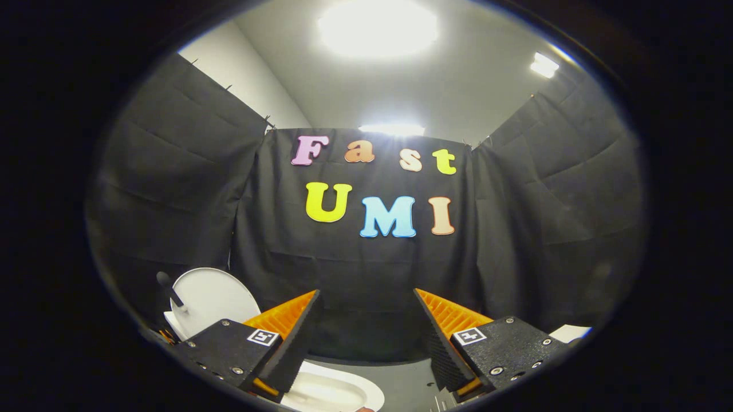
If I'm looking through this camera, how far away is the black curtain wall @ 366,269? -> approx. 1.11 m
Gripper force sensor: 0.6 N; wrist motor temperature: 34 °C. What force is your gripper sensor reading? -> 0.6 N
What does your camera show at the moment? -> A fisheye view shows two orange gripper fingers in front of black curtains with colourful letters on them, with white dish-like items below and bright lights above.
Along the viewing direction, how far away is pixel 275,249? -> approx. 1.13 m
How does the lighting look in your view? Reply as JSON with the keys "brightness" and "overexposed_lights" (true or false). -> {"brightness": "bright overhead light", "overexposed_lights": true}
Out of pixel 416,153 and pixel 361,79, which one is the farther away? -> pixel 361,79
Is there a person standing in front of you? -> No, there is nobody standing in front of me.
